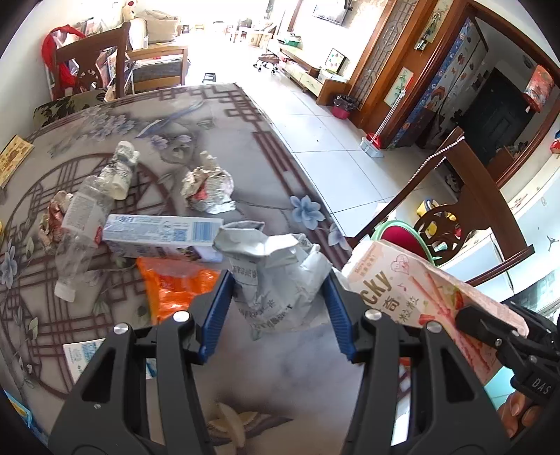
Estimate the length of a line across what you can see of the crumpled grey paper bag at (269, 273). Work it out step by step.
Real span ≈ 4.6 cm
Opposite edges: (237, 286), (321, 253)
Apparent span = √((321 - 237)² + (286 - 253)²) = 90 px
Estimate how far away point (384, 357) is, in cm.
5.1
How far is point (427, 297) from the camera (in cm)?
10.5
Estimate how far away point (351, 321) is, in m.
0.073
